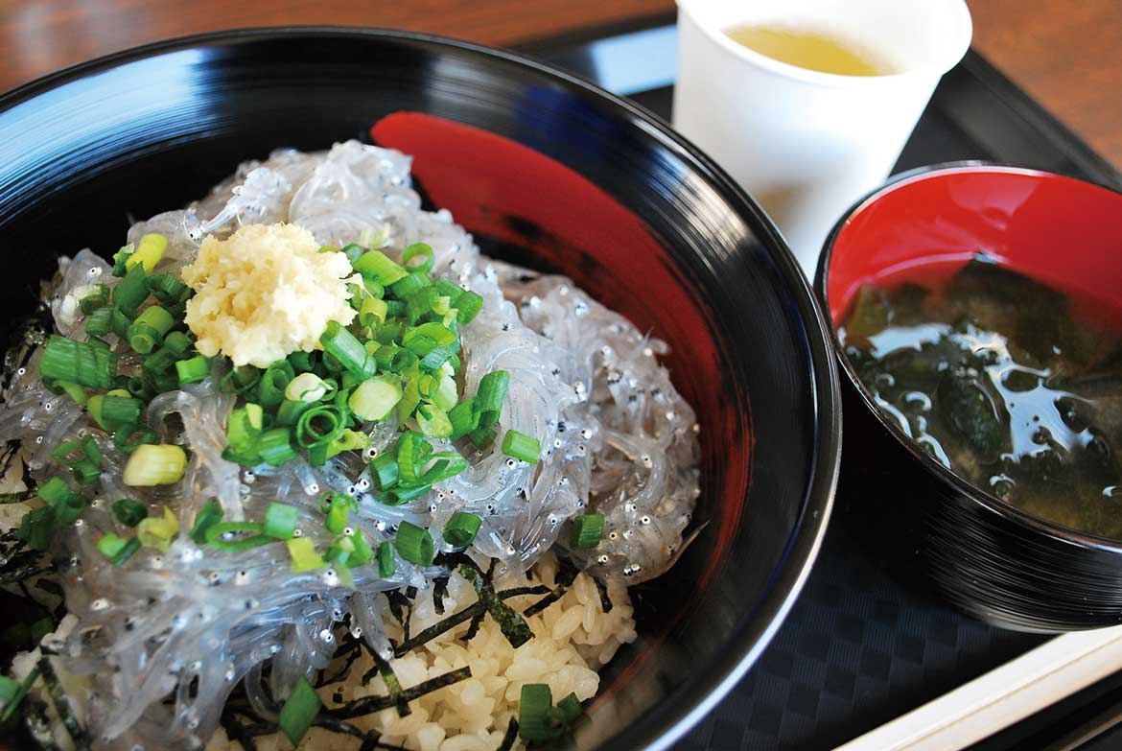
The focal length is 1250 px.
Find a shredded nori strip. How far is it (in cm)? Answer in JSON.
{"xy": [407, 693], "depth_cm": 23.2}
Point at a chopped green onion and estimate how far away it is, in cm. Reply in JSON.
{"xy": [78, 363], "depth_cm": 23.5}
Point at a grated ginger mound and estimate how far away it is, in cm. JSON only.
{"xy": [264, 293], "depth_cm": 22.4}
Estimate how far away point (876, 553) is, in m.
0.28
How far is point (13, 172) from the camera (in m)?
0.27
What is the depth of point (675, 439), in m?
0.27
